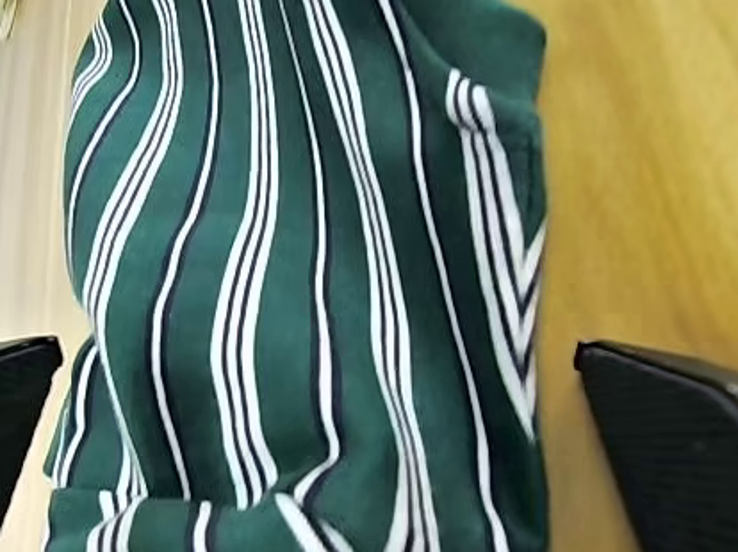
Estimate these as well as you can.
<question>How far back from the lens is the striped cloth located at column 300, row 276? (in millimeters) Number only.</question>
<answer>130</answer>
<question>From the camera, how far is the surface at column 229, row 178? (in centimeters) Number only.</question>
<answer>15.5</answer>
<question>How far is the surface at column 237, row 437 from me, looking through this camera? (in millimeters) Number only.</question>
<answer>122</answer>
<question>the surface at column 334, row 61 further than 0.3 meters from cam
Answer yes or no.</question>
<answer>No</answer>
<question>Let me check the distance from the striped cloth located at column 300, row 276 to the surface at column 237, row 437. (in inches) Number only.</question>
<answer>1.6</answer>
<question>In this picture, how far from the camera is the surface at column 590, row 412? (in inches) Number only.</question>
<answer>3.8</answer>
